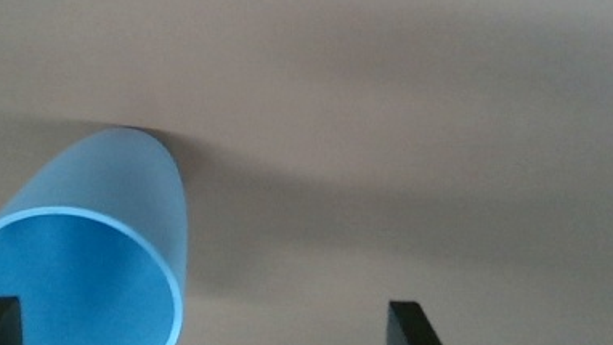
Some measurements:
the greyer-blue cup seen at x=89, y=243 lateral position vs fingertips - 0.06 m to the left.
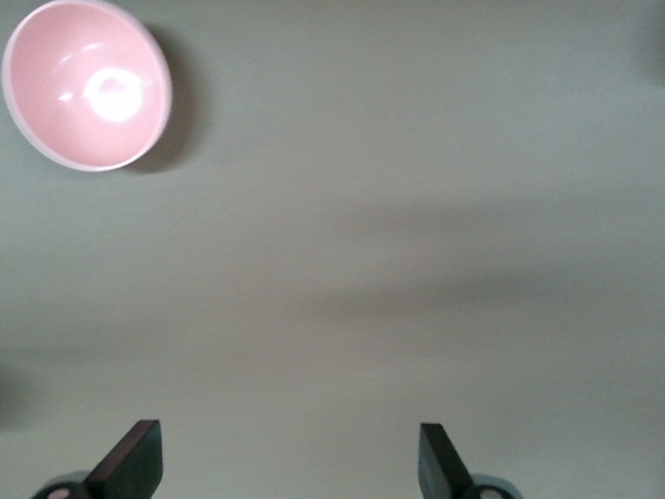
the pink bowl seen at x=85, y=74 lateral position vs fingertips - 0.21 m to the left.
